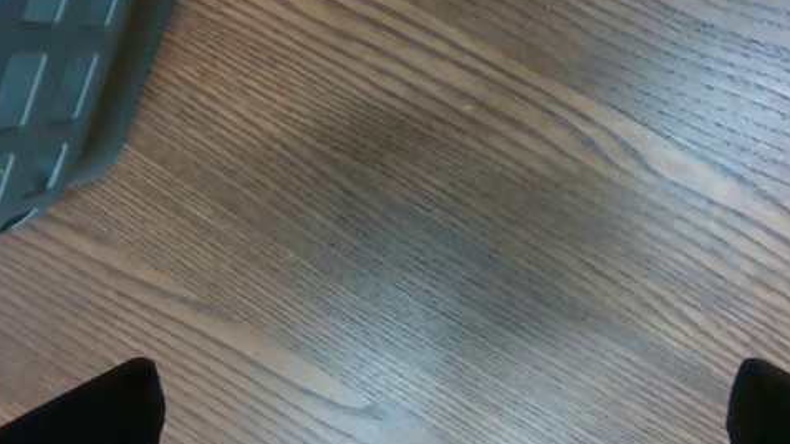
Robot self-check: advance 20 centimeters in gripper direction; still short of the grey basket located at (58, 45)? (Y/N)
N

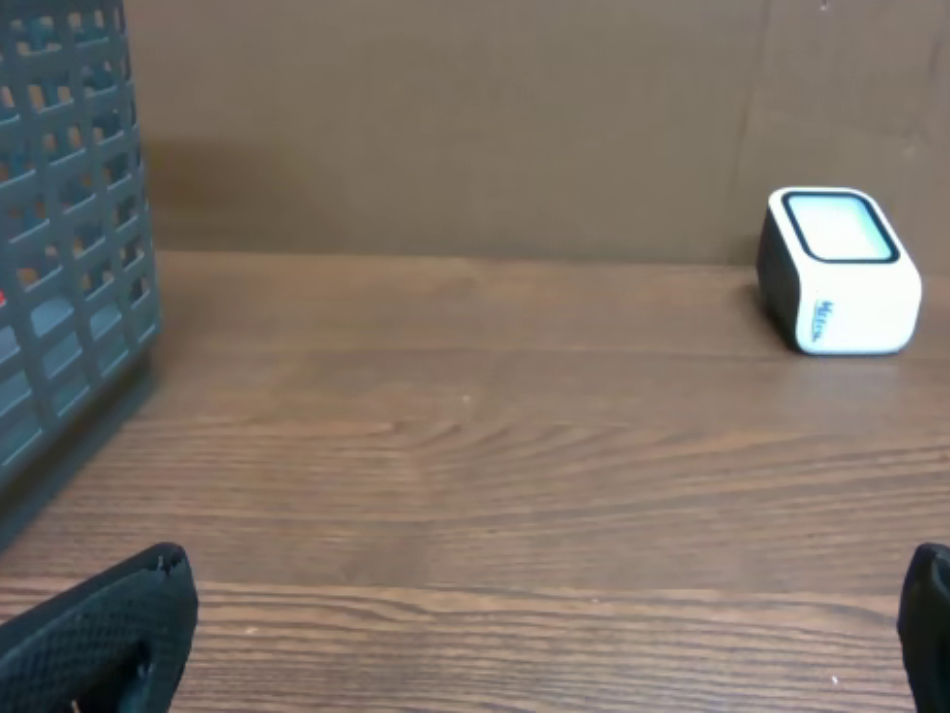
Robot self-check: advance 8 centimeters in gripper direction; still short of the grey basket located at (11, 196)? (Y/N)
Y

